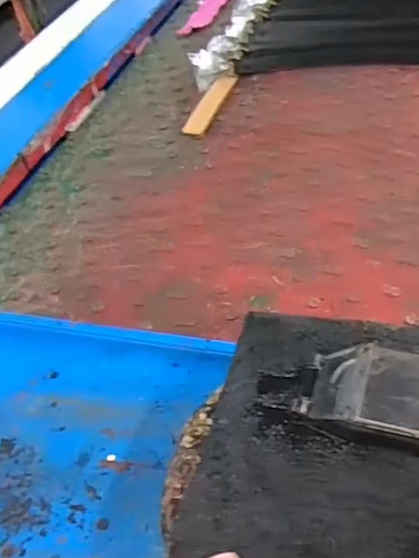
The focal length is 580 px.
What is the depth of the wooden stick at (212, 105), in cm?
65.1
